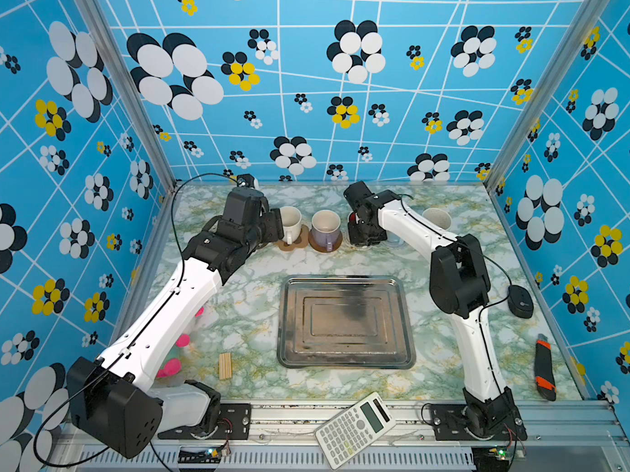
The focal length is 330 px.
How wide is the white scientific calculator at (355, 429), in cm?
8.4
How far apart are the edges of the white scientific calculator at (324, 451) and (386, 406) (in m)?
0.167
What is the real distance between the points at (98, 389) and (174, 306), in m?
0.128
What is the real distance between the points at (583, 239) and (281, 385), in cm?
84.4
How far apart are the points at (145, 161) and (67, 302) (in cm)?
51.1
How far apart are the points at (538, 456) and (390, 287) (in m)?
0.468
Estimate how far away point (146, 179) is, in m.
1.116
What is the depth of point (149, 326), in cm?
44.1
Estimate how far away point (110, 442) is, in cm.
41.2
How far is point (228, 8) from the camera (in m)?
0.820
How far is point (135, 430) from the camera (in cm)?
40.9
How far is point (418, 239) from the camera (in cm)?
65.2
